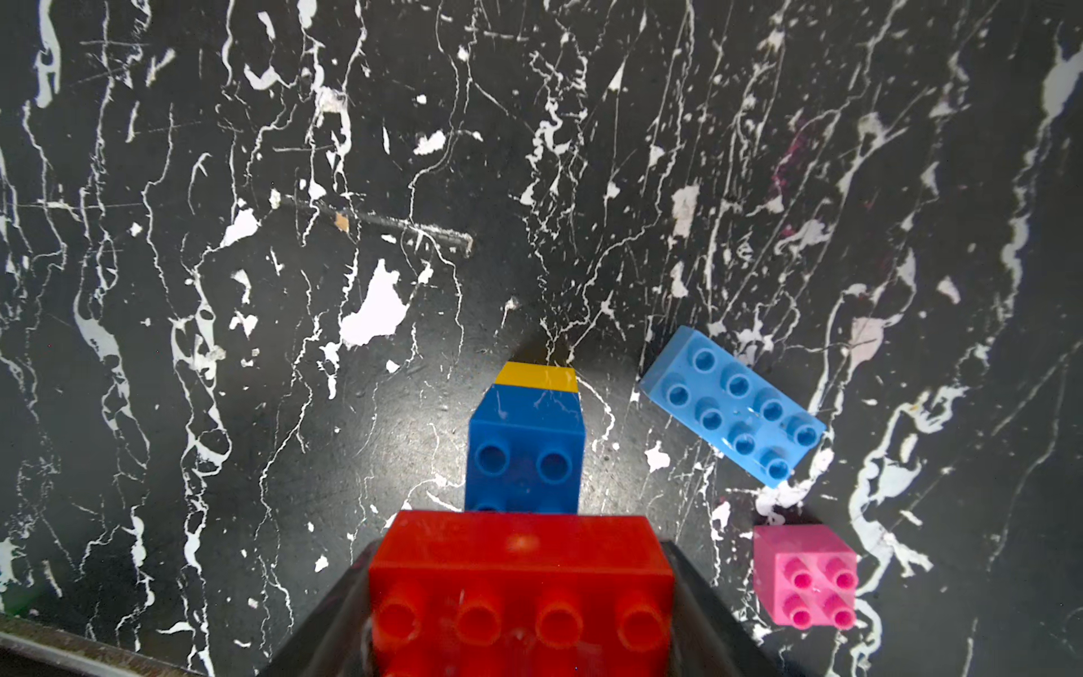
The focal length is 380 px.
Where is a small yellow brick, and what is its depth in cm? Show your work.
Location: (535, 375)
Edge pixels: (500, 372), (576, 381)
Apparent size = √((576 - 500)² + (381 - 372)²) = 77 px
True size ≈ 3.1 cm
Distance from the camera = focal length · true size / apparent size = 380 · 3.1 / 77 = 15.3 cm
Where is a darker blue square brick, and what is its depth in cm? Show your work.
Location: (524, 445)
Edge pixels: (469, 446), (582, 453)
Apparent size = √((582 - 469)² + (453 - 446)²) = 113 px
True size ≈ 3.1 cm
Distance from the camera = focal length · true size / apparent size = 380 · 3.1 / 113 = 10.4 cm
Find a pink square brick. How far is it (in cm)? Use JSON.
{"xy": [805, 571], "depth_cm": 15.4}
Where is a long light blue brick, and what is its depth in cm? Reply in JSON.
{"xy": [732, 410], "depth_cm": 15.2}
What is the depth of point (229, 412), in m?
0.193
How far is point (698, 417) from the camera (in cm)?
15.0
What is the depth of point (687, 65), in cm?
15.3
